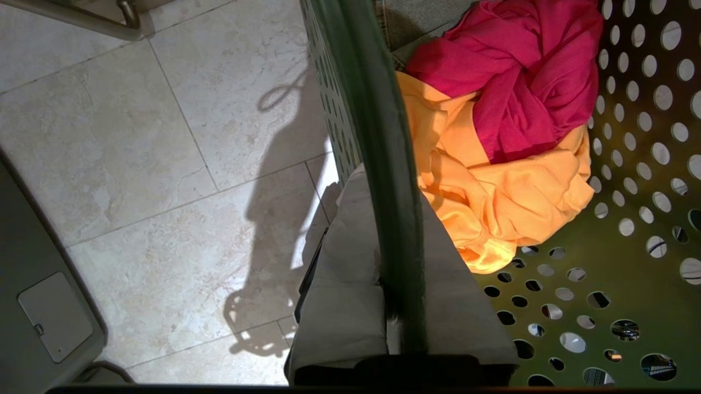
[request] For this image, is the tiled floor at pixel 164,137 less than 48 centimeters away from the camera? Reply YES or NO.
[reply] NO.
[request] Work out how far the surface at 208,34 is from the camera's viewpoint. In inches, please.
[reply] Roughly 30.1 inches.
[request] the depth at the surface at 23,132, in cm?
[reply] Roughly 80.7 centimeters.
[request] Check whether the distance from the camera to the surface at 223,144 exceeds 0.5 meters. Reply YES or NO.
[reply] YES.
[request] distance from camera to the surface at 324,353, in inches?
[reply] Roughly 2.8 inches.
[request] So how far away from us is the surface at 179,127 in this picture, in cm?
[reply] Roughly 80.9 centimeters.
